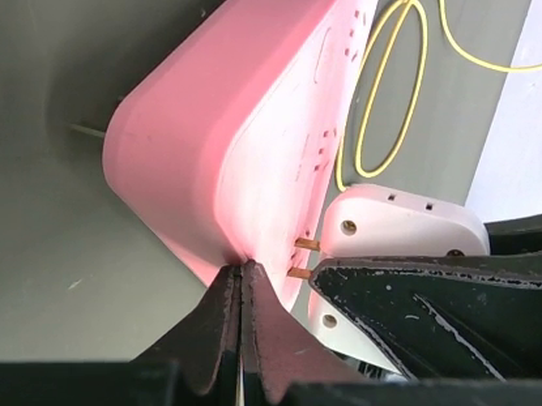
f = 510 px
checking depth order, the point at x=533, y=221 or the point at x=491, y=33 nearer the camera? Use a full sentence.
Out of the point at x=533, y=221 and the point at x=491, y=33, closest to the camera is the point at x=533, y=221.
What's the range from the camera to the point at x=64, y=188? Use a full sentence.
Seen from the camera, the point at x=64, y=188 lies at a depth of 13.4 cm.
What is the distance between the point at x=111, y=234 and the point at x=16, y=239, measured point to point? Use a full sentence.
distance from the point at x=111, y=234 to the point at x=16, y=239 is roughly 3.3 cm
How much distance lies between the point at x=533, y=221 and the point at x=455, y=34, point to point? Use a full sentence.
The Euclidean distance from the point at x=533, y=221 to the point at x=455, y=34 measures 28.4 cm.
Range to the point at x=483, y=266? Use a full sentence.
The scene depth at the point at x=483, y=266 is 16.1 cm.
